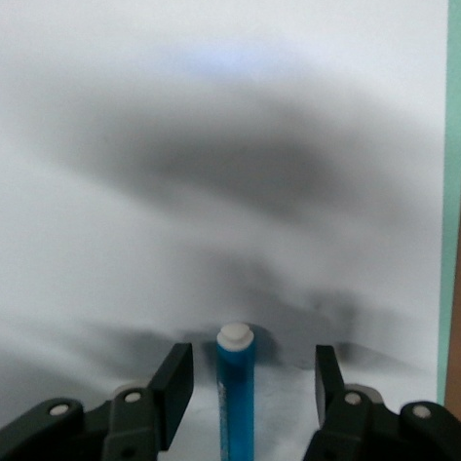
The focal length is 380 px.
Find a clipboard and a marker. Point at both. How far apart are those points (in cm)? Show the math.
Clipboard: at (211, 139), depth ≈ 13.9 cm
Marker: at (235, 393), depth ≈ 16.1 cm
Offset in the image plane ≈ 10.4 cm
Depth offset = 16.1 - 13.9 = 2.2 cm
Total distance = √(offset in the image plane² + depth offset²) = √(10.4² + 2.2²) = 10.6 cm
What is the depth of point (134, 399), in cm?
11.3
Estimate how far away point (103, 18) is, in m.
0.126
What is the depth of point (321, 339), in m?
0.167
